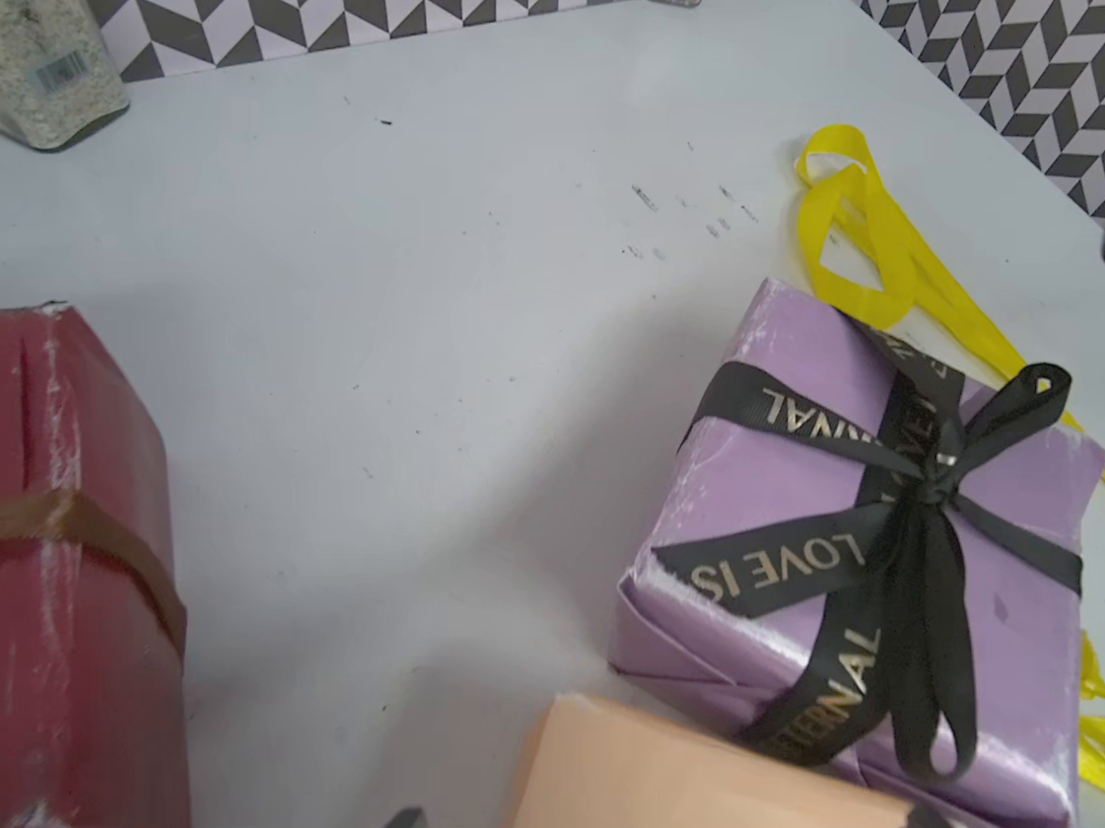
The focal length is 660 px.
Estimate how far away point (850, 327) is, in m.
0.251
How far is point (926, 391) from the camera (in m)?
0.232
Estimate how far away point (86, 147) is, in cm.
31.8
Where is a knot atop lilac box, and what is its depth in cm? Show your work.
Location: (848, 615)
Opposite edges: (674, 477), (1077, 618)
Apparent span = √((1077 - 674)² + (618 - 477)²) = 427 px
Real span ≈ 13.3 cm
Depth = focal length · real span / apparent span = 660 · 13.3 / 427 = 20.6 cm
